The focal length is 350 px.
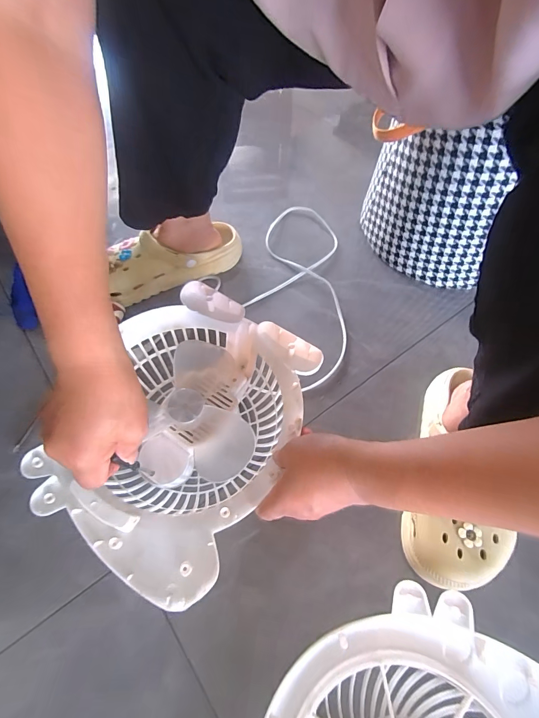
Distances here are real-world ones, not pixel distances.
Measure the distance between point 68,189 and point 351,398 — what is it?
374mm

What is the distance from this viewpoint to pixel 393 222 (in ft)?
1.770

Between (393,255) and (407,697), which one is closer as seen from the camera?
(407,697)

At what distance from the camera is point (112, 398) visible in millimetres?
252

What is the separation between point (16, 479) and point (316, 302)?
0.464 m

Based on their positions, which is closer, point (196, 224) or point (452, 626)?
point (452, 626)

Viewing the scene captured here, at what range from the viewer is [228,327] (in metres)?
0.418

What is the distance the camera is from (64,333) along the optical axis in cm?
24.3

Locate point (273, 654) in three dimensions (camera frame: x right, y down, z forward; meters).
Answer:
(0.005, 0.287, 0.333)

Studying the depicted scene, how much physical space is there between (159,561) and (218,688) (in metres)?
0.142

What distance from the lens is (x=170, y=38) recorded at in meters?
0.242

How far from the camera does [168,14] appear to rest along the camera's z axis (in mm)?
230

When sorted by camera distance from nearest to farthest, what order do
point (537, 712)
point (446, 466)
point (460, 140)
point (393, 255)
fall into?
1. point (446, 466)
2. point (537, 712)
3. point (460, 140)
4. point (393, 255)

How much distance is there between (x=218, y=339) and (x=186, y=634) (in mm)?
313

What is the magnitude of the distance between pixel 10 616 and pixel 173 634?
0.165 metres

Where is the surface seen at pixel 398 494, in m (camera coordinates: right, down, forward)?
(0.077, 0.081, 0.207)

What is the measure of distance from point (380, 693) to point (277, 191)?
1.234m

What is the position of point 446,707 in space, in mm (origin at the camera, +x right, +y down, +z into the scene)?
(146, 286, 282)

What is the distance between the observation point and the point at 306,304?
56.2cm

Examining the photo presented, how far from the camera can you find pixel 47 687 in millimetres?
320

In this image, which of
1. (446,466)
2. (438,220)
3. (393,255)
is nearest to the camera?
(446,466)

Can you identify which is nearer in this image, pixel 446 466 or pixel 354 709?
pixel 446 466

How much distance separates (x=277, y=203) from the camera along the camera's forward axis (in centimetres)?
120.5
